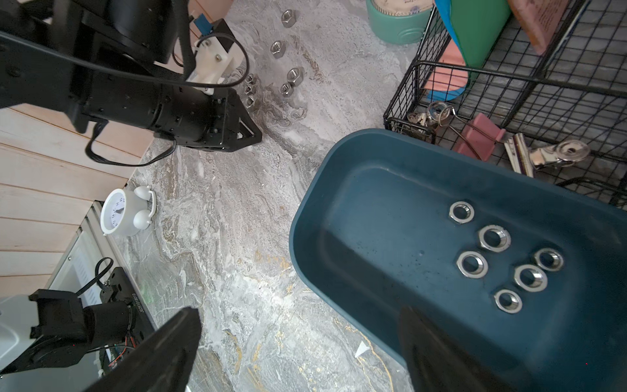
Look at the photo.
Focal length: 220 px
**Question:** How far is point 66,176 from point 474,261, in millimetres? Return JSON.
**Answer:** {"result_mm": 747}

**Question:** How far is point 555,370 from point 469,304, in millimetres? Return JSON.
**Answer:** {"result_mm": 63}

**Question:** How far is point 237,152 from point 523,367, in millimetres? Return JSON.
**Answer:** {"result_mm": 415}

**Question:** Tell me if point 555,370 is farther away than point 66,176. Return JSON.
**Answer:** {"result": false}

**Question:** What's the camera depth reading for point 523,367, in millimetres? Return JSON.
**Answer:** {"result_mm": 187}

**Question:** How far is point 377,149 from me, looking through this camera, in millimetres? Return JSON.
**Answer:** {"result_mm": 250}

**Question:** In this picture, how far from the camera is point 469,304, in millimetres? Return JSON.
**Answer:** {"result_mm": 211}

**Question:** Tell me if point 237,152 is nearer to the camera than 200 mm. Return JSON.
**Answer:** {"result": false}

